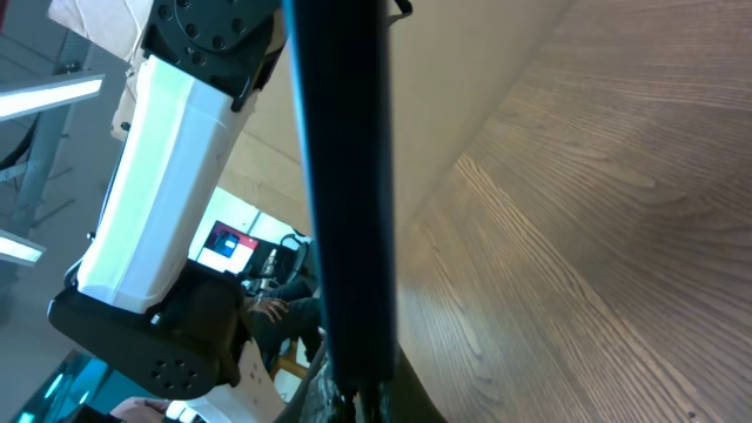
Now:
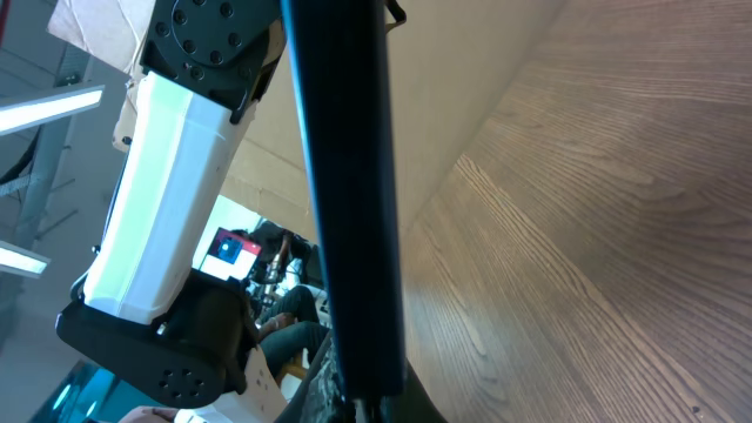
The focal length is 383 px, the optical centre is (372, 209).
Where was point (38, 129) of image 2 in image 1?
[36, 117]
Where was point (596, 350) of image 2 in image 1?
[592, 353]
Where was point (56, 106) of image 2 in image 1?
[55, 93]
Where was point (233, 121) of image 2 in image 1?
[234, 109]
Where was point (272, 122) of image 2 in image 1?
[272, 116]
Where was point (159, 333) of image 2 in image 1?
[153, 322]
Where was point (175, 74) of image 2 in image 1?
[177, 59]
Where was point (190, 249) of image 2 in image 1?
[187, 238]
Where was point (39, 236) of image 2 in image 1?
[35, 225]
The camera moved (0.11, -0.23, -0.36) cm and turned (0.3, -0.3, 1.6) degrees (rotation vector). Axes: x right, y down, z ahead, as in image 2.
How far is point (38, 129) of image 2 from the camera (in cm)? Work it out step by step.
Match in image 1: (36, 117)
Lens distortion: small
Corrected for the turn = (36, 117) rotated by (-0.3, 0.3, -1.6) degrees = (38, 129)
Shift in x = 38 - 38 = 0 px, too small to triangulate
Depth ~ 283.8 cm
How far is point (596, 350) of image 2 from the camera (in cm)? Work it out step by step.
Match in image 1: (592, 353)
Lens distortion: small
Corrected for the turn = (592, 353) rotated by (-0.3, 0.3, -1.6) degrees = (599, 349)
Shift in x = 599 - 596 = 3 px, too small to triangulate
Depth ~ 36.4 cm
